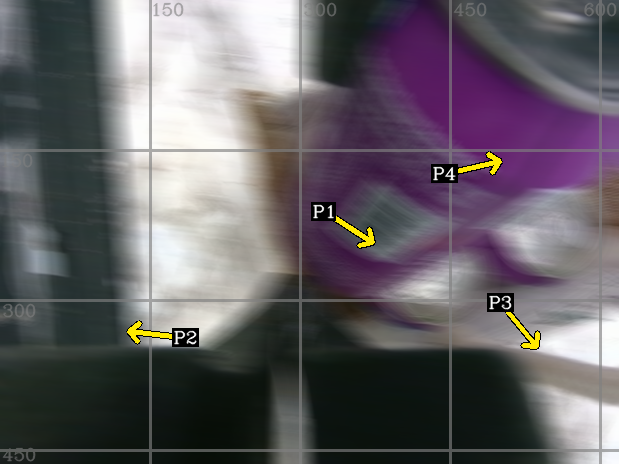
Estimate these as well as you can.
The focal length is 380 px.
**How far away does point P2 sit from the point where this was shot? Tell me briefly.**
285 mm, roughly.

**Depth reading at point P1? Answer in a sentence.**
It's 106 mm away.

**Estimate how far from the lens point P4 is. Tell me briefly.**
Close to 68 mm.

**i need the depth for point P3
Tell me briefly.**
Depth: 311 mm.

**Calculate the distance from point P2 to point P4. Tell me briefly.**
Looks like 289 mm.

